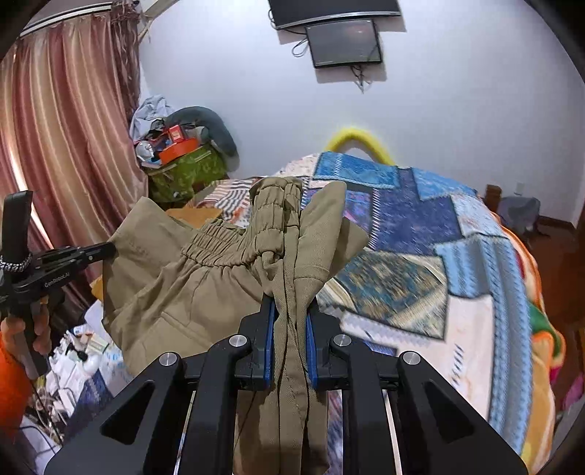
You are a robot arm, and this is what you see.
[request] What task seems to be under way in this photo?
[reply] Handling or folding cloth
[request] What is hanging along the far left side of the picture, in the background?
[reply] A brownish-pink curtain
[request] Distance of the point at (461, 369) from the lens, in centimeters?
[reply] approximately 20 cm
[request] Estimate the distance between the camera and the patchwork quilt at pixel (421, 234). Answer in centimeters.
[reply] approximately 42 cm
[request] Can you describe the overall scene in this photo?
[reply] A bedroom is seen from behind a black gripper that holds up an olive-tan cloth, with a second black gripper at the left also at the cloth. A bed with a colourful patchwork cover fills much of the right side. Behind it are a pale wall with dark box-shaped devices mounted high up, a curtain and a pile of assorted items.
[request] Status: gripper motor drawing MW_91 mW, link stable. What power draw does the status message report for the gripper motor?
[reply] The gripper motor is drawing MW_91 mW.
